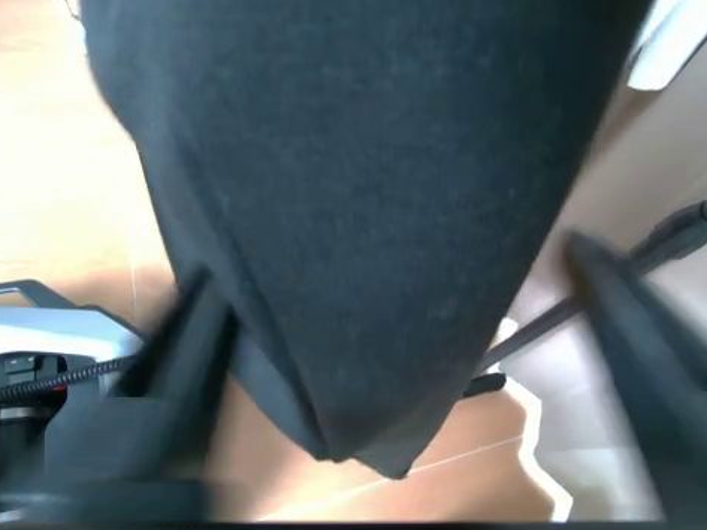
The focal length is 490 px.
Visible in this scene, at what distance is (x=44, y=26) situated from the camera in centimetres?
134.5

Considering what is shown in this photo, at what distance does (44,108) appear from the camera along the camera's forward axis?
1.248 metres

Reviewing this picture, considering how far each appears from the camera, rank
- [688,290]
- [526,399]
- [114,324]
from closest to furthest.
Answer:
[688,290]
[114,324]
[526,399]

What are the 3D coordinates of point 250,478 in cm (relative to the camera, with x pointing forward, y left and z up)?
(98.1, 20.7, -43.3)

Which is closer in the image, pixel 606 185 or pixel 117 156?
pixel 606 185

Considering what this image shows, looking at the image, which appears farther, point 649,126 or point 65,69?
point 65,69

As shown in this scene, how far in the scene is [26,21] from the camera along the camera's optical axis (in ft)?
4.405

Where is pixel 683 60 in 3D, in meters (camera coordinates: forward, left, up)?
(0.569, -0.403, 0.250)

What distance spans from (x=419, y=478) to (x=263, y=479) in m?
0.326

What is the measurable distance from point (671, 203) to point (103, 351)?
2.974ft

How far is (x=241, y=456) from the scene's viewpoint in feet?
3.264

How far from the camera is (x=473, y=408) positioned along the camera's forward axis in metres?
1.103

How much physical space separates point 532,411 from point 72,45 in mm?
1517

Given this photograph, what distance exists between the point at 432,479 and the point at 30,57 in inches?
57.57

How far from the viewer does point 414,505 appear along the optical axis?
1002 mm

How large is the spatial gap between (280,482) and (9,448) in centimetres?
47.2

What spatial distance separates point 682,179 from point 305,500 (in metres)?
0.873

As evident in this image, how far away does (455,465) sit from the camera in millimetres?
1047

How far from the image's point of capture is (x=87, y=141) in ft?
4.030

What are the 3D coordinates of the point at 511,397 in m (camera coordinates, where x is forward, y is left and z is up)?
(1.118, -0.374, -0.313)

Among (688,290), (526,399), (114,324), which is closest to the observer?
(688,290)

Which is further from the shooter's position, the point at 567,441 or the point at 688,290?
the point at 567,441

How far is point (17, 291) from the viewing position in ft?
2.804
